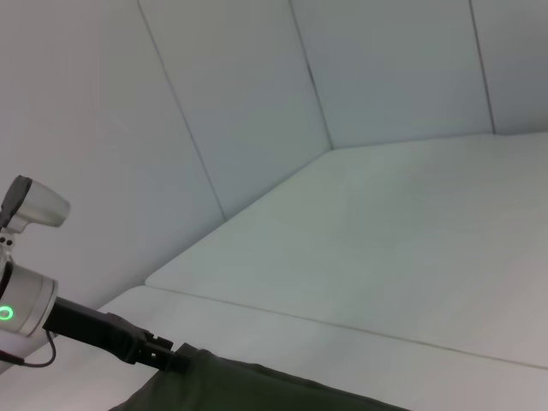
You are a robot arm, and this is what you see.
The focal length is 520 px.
Depth of the shirt located at (256, 392) from the viewer? Measure in centimetres.

52.4 centimetres

Depth of point (364, 137) from the viewer? Measure in centimetres.

120.9 centimetres

Depth of point (179, 266) from the viewer? Measure in centimetres.

94.1 centimetres

Depth of point (243, 98) from the viewer? Measure in centimetres.

111.0 centimetres

Depth of point (486, 231) from the viewer? Measure in centimetres.

66.6 centimetres

Depth of point (134, 41) from the viewer? Measure in centimetres.

93.1 centimetres

